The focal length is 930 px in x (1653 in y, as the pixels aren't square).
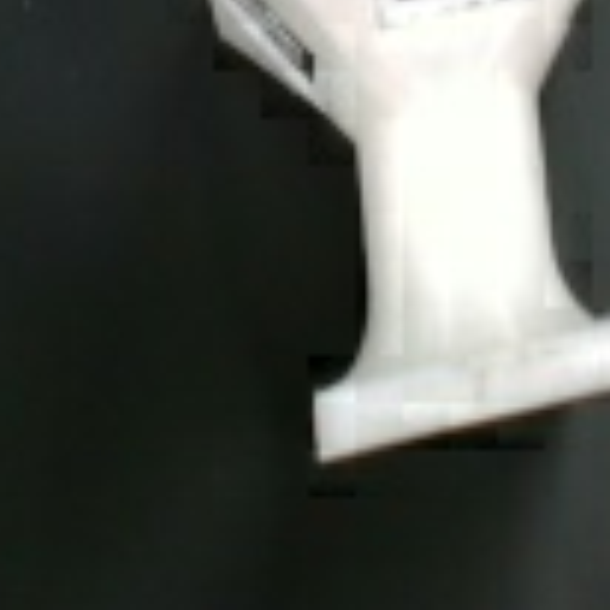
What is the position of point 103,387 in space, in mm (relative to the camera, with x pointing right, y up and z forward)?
(-42, -10, 197)

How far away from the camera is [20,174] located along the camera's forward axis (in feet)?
0.678

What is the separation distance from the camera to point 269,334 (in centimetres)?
19.8

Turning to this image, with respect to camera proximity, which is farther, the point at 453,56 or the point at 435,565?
the point at 435,565

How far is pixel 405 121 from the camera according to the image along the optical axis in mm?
156

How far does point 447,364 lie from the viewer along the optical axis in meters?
0.139

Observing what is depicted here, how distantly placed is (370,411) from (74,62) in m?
0.104

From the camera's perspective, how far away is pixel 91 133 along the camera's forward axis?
0.208 metres

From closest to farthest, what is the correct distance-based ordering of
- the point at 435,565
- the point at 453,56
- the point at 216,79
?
the point at 453,56 → the point at 435,565 → the point at 216,79

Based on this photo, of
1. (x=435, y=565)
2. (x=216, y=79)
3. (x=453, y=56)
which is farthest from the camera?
(x=216, y=79)

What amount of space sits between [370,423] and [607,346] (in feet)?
0.116

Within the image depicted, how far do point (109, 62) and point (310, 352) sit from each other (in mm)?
60

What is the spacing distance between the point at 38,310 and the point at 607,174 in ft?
0.403

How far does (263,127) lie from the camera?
0.206 metres

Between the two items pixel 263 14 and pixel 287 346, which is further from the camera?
pixel 287 346

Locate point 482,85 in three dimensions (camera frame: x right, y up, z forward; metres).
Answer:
(0.030, 0.021, 0.155)

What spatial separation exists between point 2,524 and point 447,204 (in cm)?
9.9

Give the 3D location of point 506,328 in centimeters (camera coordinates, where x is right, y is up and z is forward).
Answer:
(3.3, -0.2, 15.2)

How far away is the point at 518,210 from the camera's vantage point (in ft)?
0.514

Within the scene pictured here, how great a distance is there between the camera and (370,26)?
148mm

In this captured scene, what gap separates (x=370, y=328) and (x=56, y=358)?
0.239 feet

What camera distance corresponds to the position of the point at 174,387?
0.197m
